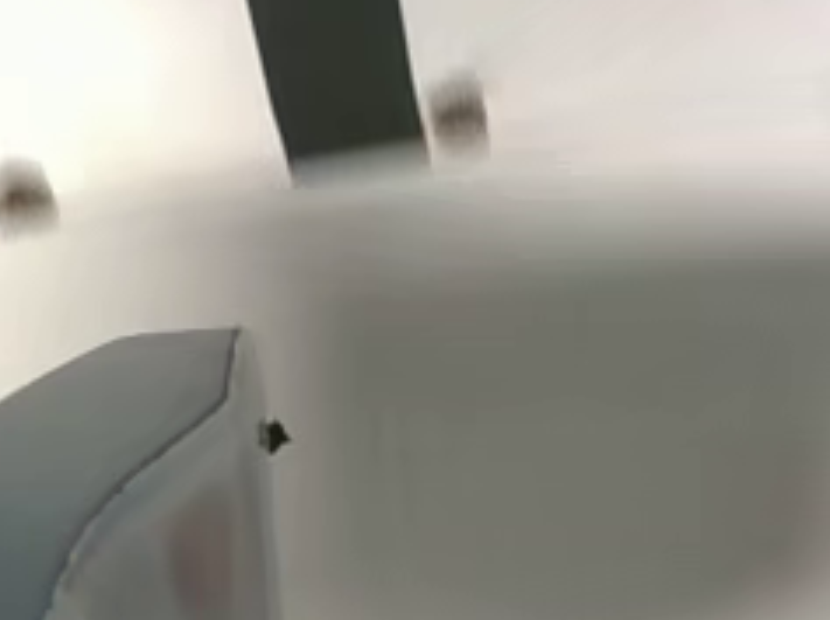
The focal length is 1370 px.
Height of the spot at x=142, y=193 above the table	0.000 m
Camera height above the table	0.183 m
